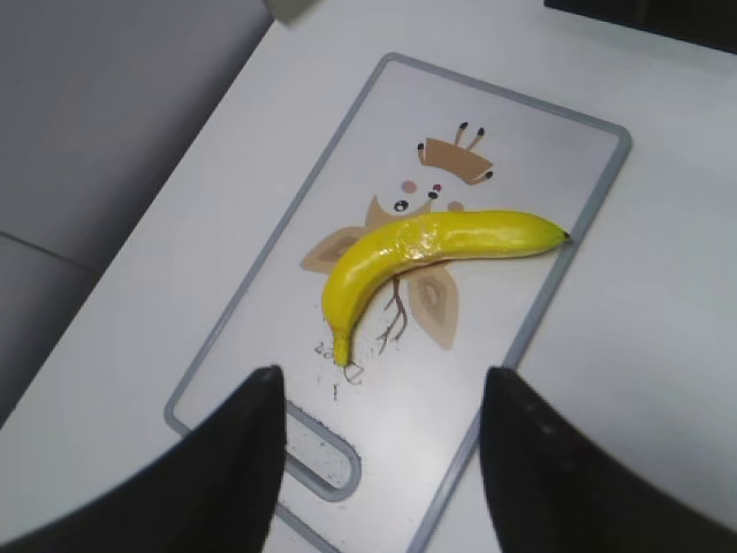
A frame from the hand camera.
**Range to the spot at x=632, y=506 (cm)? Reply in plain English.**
The spot at x=632, y=506 lies at roughly 7.0 centimeters from the camera.

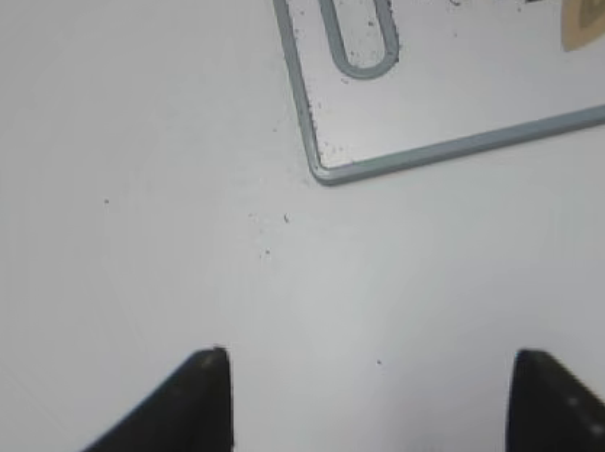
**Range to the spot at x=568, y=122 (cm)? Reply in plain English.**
The spot at x=568, y=122 lies at roughly 39.1 centimeters from the camera.

